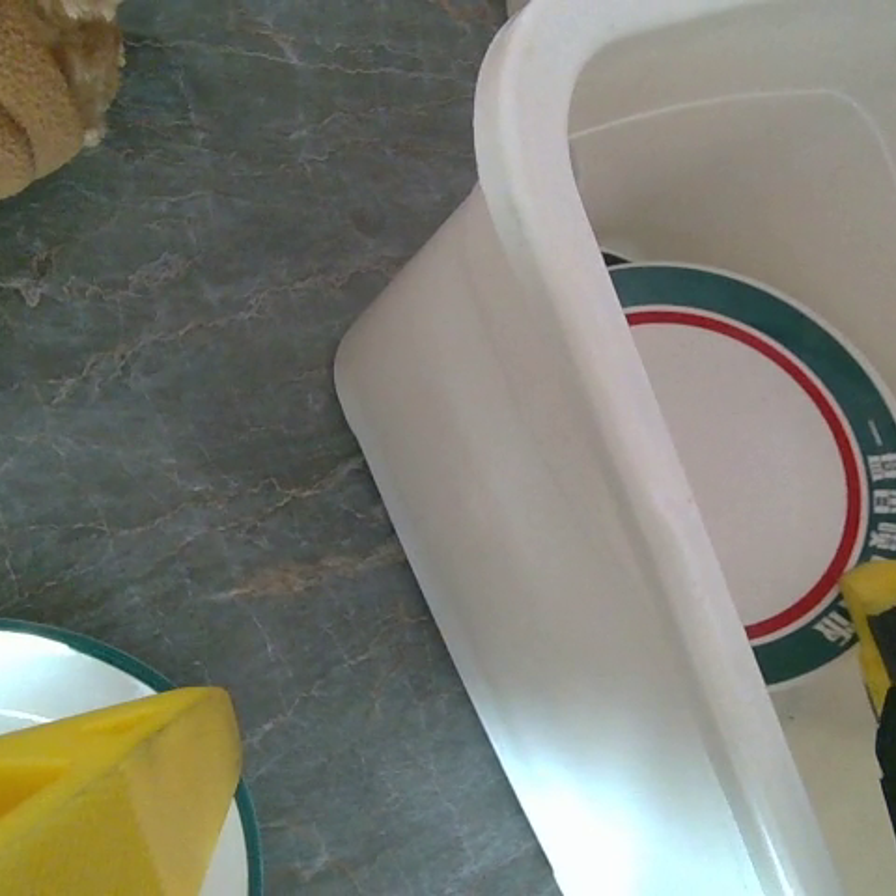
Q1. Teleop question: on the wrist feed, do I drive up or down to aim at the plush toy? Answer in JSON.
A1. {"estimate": "up"}

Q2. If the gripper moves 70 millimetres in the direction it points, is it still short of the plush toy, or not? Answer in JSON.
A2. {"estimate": true}

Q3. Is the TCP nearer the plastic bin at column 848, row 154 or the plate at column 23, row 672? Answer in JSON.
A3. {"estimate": "plate"}

